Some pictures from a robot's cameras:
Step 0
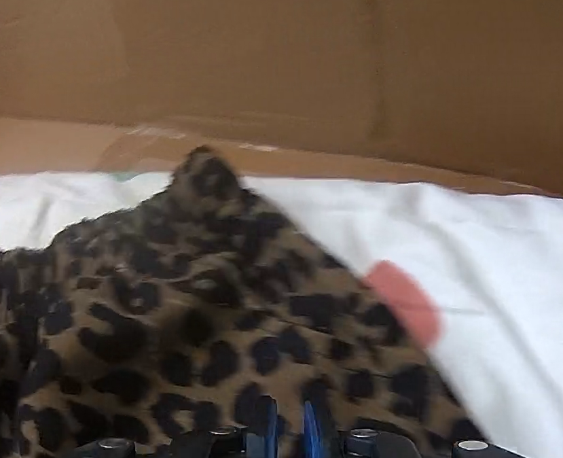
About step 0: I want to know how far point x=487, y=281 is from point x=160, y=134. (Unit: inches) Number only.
11
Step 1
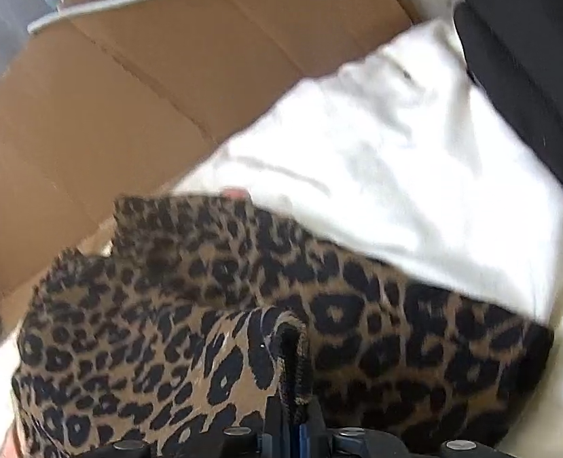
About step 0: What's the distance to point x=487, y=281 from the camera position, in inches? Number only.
9
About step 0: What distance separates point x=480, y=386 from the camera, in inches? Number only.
8
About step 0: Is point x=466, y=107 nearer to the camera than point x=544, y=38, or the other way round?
point x=544, y=38
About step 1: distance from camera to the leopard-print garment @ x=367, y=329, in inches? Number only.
9
